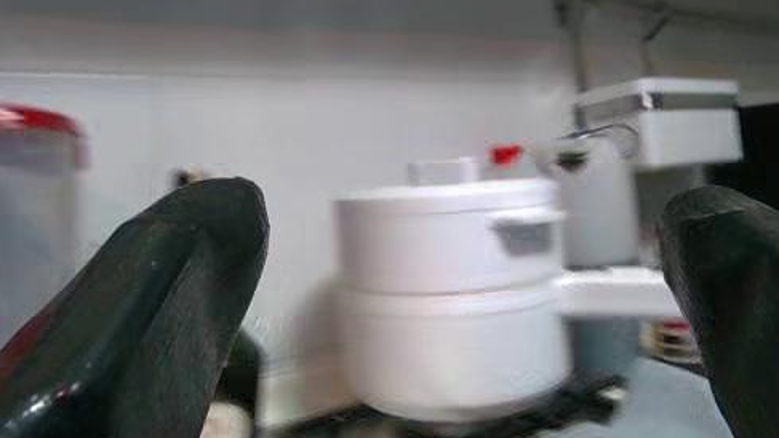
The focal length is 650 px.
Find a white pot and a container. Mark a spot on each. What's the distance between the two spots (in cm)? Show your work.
White pot: at (445, 357), depth ≈ 46.6 cm
Container: at (683, 120), depth ≈ 88.2 cm
Difference in the image plane ≈ 38.9 cm
Depth difference = 88.2 − 46.6 = 41.6 cm
Straight-line distance = √(difference in the image plane² + depth difference²) = √(38.9² + 41.6²) = 57.0 cm
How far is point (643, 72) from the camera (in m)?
1.045
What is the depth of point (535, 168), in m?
0.734
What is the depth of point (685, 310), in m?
0.092
